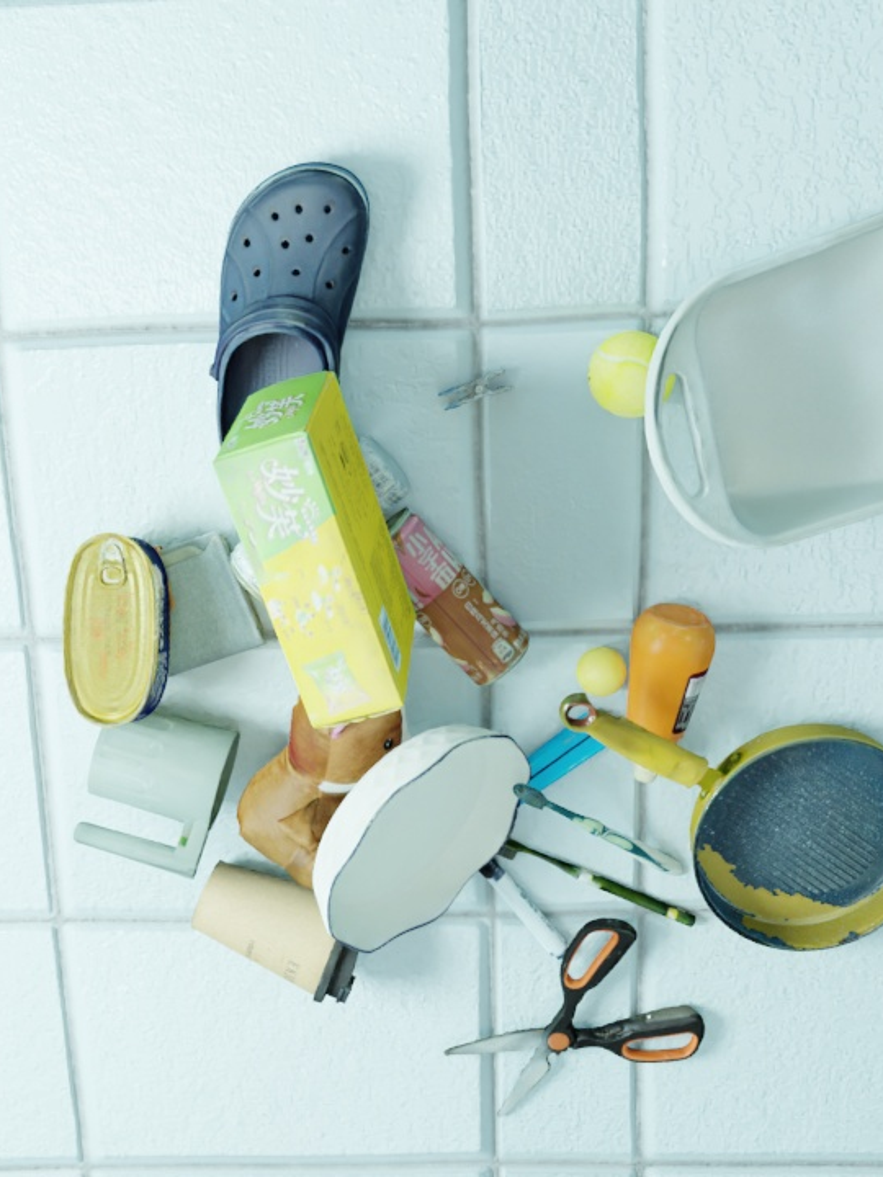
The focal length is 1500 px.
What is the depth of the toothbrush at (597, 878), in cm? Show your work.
Edges: (501, 846), (697, 919)
Actual span across the line of sight ≈ 17.6 cm
Apparent span = √((697 - 501)² + (919 - 846)²) = 209 px
Depth = focal length × actual span / apparent span = 1500 × 17.6 / 209 = 126.3 cm
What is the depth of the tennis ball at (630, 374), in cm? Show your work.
Edges: (587, 378), (676, 379)
Actual span across the line of sight ≈ 6.7 cm
Apparent span = √((676 - 587)² + (379 - 378)²) = 89 px
Depth = focal length × actual span / apparent span = 1500 × 6.7 / 89 = 112.9 cm
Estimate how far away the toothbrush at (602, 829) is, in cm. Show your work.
Edges: (513, 787), (680, 872)
Actual span across the line of sight ≈ 15.2 cm
Apparent span = √((680 - 513)² + (872 - 787)²) = 187 px
Depth = focal length × actual span / apparent span = 1500 × 15.2 / 187 = 121.9 cm
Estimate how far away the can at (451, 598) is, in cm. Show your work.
Edges: (389, 524), (517, 663)
Actual span across the line of sight ≈ 14.8 cm
Apparent span = √((517 - 389)² + (663 - 524)²) = 189 px
Depth = focal length × actual span / apparent span = 1500 × 14.8 / 189 = 117.5 cm
